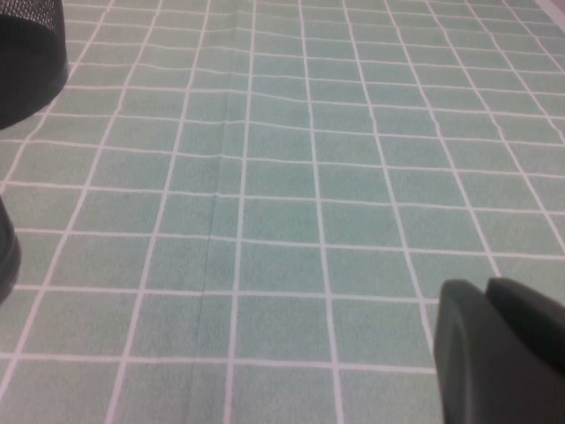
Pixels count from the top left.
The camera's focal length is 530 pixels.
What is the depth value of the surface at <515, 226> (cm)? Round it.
about 35 cm

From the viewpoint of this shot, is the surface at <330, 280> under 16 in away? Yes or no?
yes

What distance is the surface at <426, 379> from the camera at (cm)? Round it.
about 26 cm

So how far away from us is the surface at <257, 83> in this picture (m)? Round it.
about 0.46 m

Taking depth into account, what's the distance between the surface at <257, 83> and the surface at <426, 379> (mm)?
about 290 mm

